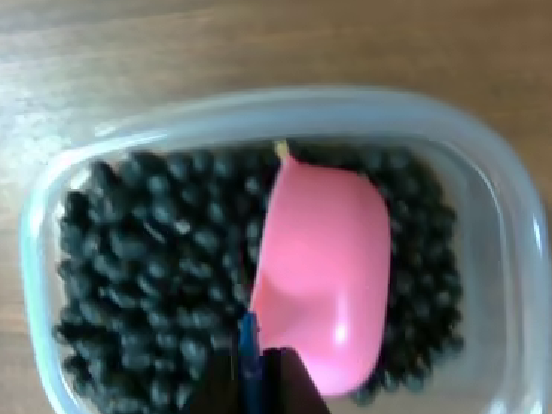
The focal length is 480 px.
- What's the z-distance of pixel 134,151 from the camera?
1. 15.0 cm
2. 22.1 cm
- 1
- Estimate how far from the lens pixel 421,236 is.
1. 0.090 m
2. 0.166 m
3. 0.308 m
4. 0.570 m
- 2
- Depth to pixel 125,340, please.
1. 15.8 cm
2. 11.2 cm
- 1
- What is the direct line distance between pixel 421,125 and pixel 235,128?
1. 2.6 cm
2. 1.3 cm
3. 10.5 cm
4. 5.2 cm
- 4
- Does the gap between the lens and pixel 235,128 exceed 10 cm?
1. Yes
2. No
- 1
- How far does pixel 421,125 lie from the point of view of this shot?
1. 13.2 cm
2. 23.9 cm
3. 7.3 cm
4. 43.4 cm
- 1
